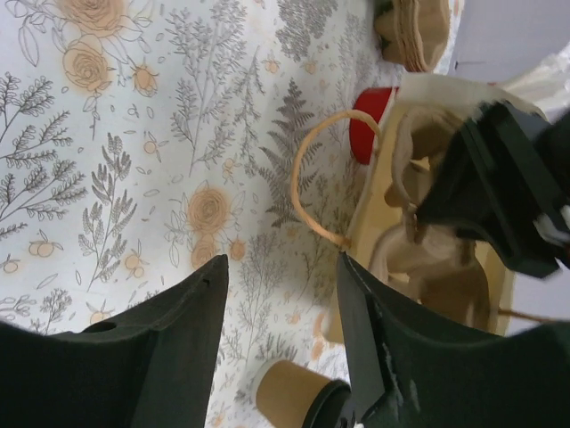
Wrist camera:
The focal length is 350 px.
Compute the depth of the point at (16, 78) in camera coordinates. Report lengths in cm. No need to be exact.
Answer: 20
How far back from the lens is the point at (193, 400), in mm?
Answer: 96
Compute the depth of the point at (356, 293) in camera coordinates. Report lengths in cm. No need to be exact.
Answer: 11
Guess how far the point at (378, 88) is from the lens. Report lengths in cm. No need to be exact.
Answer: 46
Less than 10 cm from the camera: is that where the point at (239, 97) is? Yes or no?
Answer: No
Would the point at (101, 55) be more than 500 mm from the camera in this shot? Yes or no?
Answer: No
